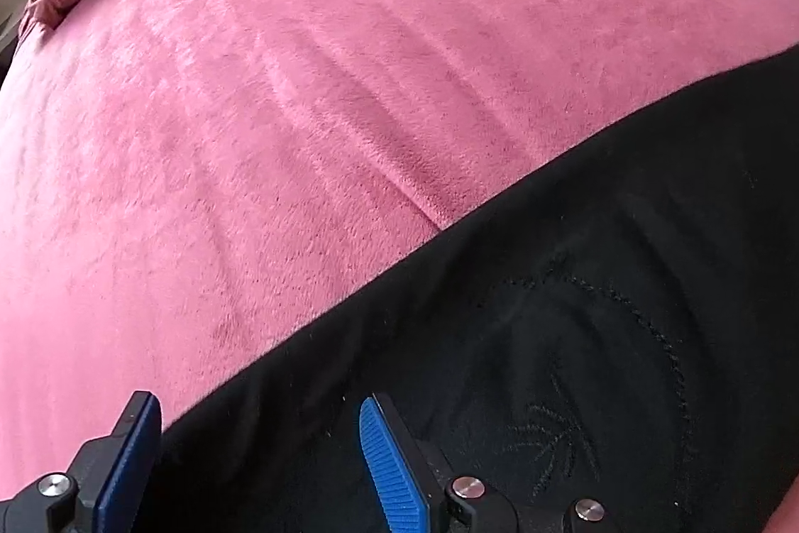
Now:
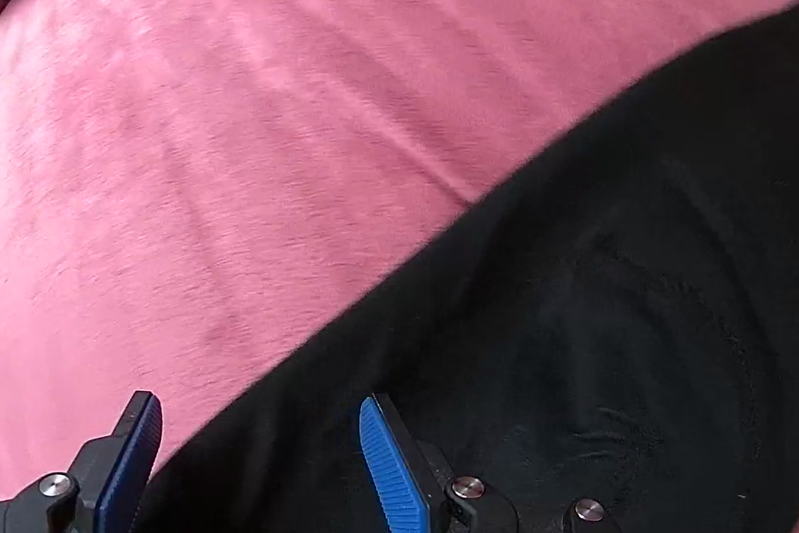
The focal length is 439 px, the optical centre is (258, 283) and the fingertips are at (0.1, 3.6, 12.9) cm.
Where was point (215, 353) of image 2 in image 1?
[220, 345]
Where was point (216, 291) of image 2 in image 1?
[227, 294]
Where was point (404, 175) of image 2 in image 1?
[392, 206]
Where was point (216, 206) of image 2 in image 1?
[235, 222]
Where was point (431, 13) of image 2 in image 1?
[435, 64]
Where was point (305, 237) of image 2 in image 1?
[304, 253]
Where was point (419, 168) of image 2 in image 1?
[405, 200]
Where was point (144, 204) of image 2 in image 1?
[175, 216]
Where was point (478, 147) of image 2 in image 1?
[459, 185]
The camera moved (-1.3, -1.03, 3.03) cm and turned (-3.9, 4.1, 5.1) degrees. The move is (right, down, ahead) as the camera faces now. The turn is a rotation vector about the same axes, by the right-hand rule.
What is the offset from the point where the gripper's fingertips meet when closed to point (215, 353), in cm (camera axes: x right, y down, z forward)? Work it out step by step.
Same point in image 1: (220, 345)
Lens distortion: small
Without the rotation = (220, 345) rotated by (3.9, -4.1, -5.1) degrees = (193, 320)
Shift in y = 320 - 353 = -33 px
Pixels from centre = 320 - 283 = 37 px
Depth = (focal length · move down - pixels from centre · move ahead) / shift = (439 · (-1.03) - 37 · 3.03) / (-33) = (-452.17 - 112.11) / (-33) = -564.28 / (-33) = 17.1 cm
Right of the camera = (x - centre x) · depth / focal length = (215 - 258) · 17.1 / 439 = -1.7 cm
Down from the camera = (y - centre y) · depth / focal length = (353 - 283) · 17.1 / 439 = 2.7 cm
From the fingertips = (right, down, depth) - fingertips = (-1.7, 2.7, 17.1) - (0.1, 3.6, 12.9) = (-1.8, -0.9, 4.2) cm
Is that point where the fingertips would close? no
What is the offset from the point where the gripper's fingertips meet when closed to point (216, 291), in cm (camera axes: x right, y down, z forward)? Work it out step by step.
Same point in image 1: (227, 294)
Lens distortion: small
Without the rotation = (227, 294) rotated by (3.9, -4.1, -5.1) degrees = (195, 268)
Shift in y = 268 - 291 = -23 px
Pixels from centre = 268 - 283 = -15 px
Depth = (focal length · move down - pixels from centre · move ahead) / shift = (439 · (-1.03) - (-15) · 3.03) / (-23) = (-452.17 - (-45.45)) / (-23) = -406.72 / (-23) = 17.7 cm
Right of the camera = (x - centre x) · depth / focal length = (216 - 258) · 17.7 / 439 = -1.7 cm
Down from the camera = (y - centre y) · depth / focal length = (291 - 283) · 17.7 / 439 = 0.3 cm
From the fingertips = (right, down, depth) - fingertips = (-1.7, 0.3, 17.7) - (0.1, 3.6, 12.9) = (-1.8, -3.3, 4.8) cm
Is that point where the fingertips would close? no
